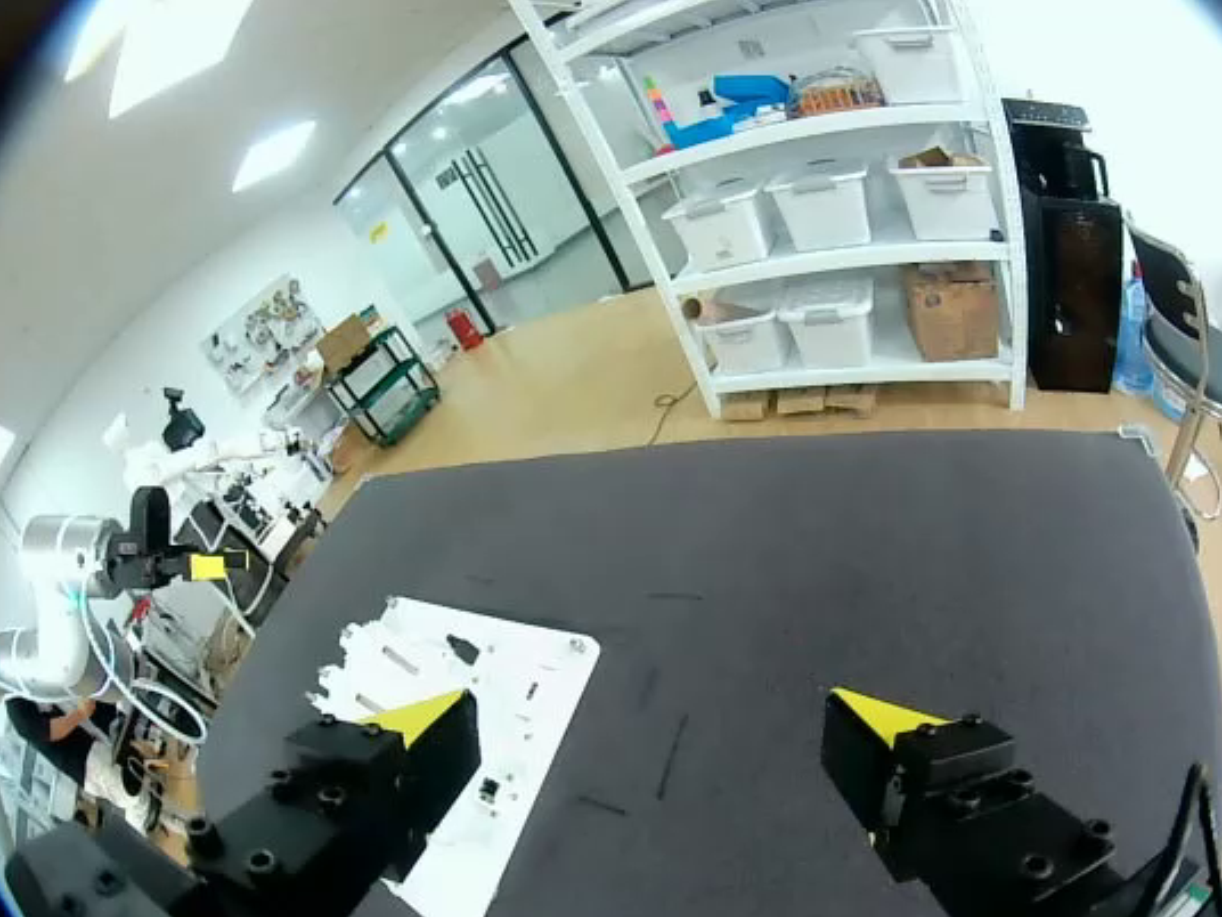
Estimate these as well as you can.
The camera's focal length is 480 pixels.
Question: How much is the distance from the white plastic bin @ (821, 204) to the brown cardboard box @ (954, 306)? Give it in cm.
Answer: 47.2 cm

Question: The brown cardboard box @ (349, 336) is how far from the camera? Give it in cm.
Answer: 249.6 cm

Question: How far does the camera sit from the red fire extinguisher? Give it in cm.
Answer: 334.2 cm

